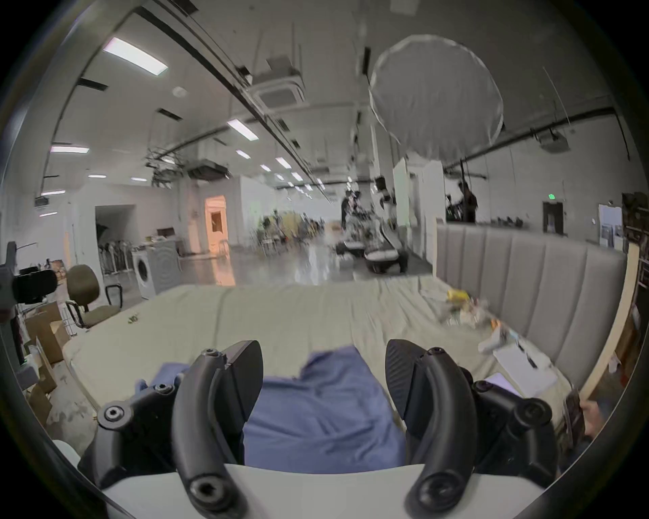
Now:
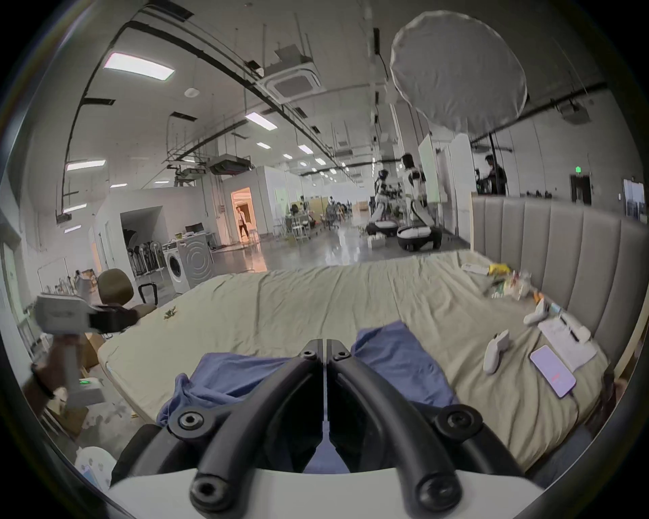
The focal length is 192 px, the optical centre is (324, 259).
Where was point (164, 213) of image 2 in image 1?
[137, 212]
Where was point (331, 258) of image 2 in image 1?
[300, 275]
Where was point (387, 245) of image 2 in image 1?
[355, 266]
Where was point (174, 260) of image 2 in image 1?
[142, 263]
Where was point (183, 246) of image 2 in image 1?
[152, 249]
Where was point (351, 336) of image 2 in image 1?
[303, 357]
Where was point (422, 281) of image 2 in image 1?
[379, 305]
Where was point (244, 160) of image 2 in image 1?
[222, 167]
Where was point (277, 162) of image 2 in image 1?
[254, 173]
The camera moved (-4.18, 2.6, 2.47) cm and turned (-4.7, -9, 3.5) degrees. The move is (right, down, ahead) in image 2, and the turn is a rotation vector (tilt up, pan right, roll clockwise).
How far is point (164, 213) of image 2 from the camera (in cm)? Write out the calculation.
In image 1: (137, 212)
Lens distortion: too large to triangulate
Depth: about 550.0 cm
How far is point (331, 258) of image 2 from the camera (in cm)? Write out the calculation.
In image 1: (300, 275)
Lens distortion: small
With the camera's turn undone = (300, 275) rotated by (4.7, 9, -3.5) degrees = (331, 260)
Shift in y = 260 - 258 = 2 px, too small to triangulate
Depth: about 342.9 cm
